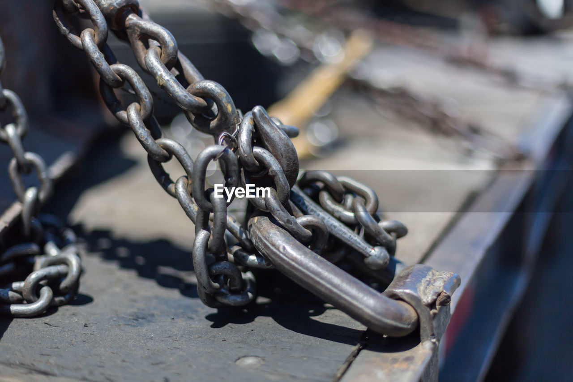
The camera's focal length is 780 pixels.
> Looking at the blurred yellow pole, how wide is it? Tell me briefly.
Just about 4.7 centimeters.
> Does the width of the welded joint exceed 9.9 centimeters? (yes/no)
no
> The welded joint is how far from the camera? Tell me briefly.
It's 49.9 centimeters away.
